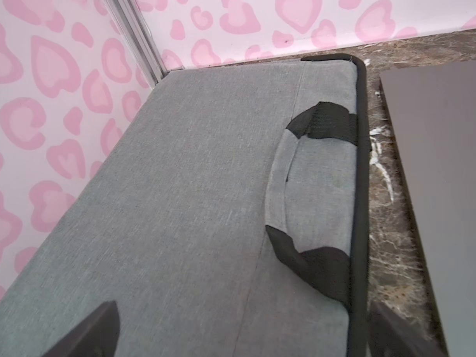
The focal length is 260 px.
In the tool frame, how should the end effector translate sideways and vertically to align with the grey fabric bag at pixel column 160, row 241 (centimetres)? Left by 7.2 centimetres; down by 7.2 centimetres.
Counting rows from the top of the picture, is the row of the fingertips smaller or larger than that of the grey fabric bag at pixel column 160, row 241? Larger.
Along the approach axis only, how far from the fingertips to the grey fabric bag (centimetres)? 11.7 centimetres.
